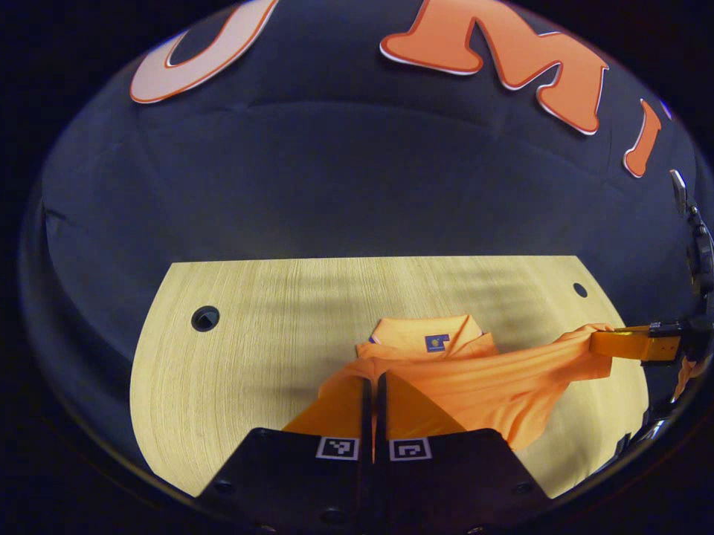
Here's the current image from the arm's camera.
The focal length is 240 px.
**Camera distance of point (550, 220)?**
It's roughly 361 mm from the lens.

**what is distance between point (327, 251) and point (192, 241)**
It's about 279 mm.

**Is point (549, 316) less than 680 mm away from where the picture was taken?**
Yes

